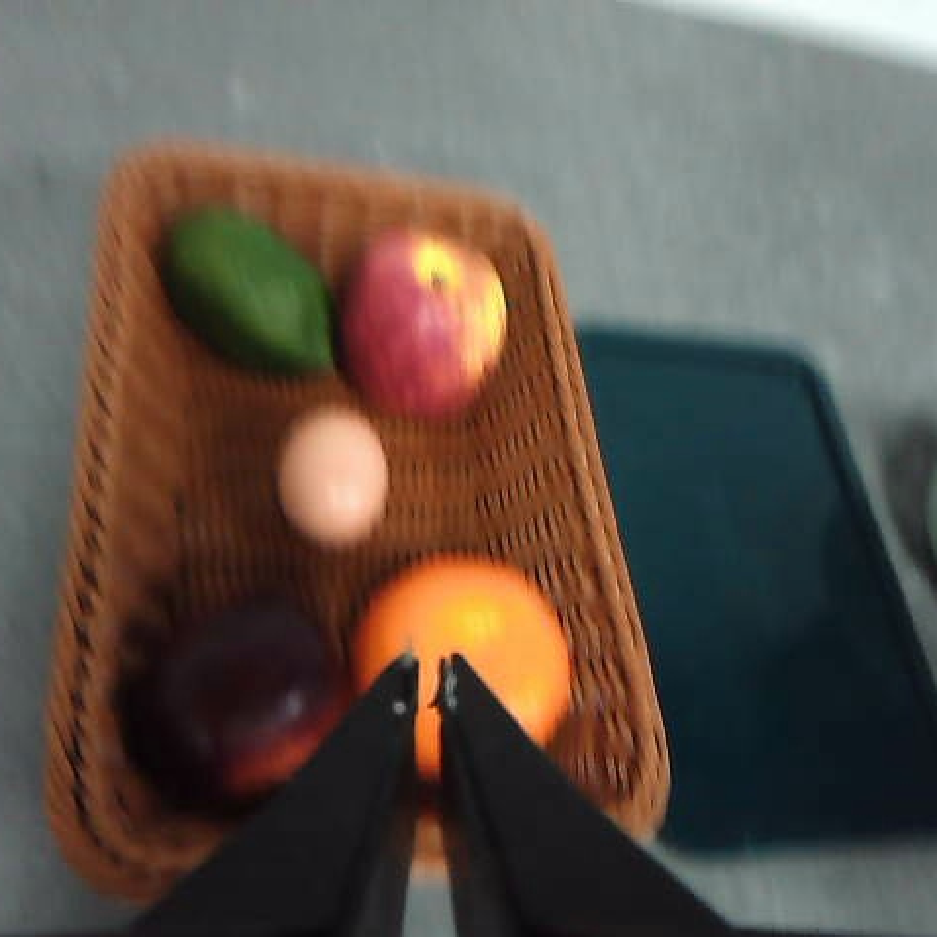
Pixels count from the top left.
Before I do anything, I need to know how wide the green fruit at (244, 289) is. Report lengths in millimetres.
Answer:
Close to 52 millimeters.
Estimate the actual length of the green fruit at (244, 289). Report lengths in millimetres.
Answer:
84 millimeters or so.
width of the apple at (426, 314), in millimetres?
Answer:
Best guess: 66 millimeters.
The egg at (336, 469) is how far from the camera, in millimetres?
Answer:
Looks like 340 millimeters.
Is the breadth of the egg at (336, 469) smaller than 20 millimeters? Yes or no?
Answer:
no
